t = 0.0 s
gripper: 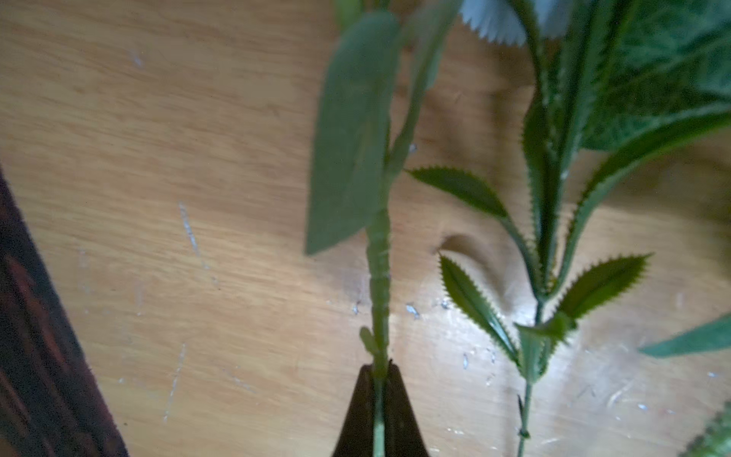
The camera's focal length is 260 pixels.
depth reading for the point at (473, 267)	95 mm
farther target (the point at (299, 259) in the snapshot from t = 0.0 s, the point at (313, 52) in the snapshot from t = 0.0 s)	the point at (299, 259) in the snapshot from t = 0.0 s
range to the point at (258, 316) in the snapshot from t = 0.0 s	123 mm
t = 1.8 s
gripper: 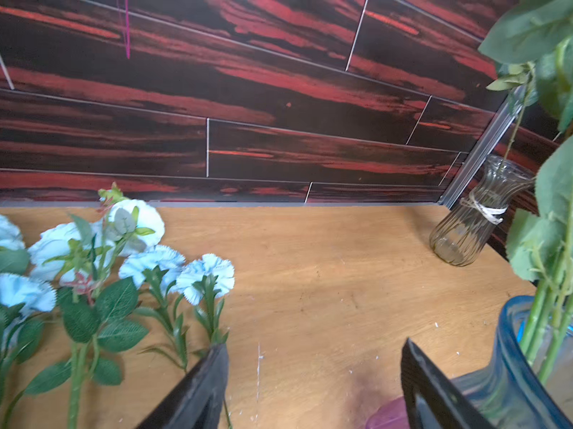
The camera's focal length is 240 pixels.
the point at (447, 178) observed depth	695 mm
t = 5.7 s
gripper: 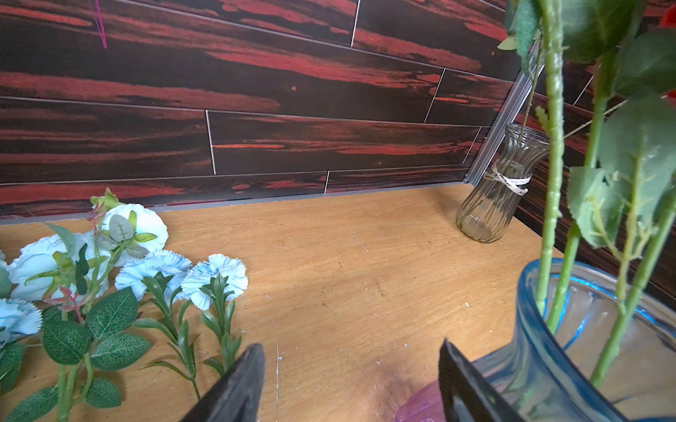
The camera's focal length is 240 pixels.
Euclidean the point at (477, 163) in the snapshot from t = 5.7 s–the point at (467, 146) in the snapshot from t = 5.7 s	87 mm
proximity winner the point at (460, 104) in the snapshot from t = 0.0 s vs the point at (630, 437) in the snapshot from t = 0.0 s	the point at (460, 104) in the snapshot from t = 0.0 s
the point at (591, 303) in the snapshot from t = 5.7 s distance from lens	135 mm
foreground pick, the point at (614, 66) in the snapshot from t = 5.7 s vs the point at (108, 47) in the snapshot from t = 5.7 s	the point at (614, 66) in the snapshot from t = 5.7 s
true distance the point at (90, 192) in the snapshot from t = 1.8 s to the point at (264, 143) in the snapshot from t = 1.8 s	296 mm
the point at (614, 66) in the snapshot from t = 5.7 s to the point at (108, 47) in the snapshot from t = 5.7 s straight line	458 mm
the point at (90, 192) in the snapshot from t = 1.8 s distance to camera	426 mm
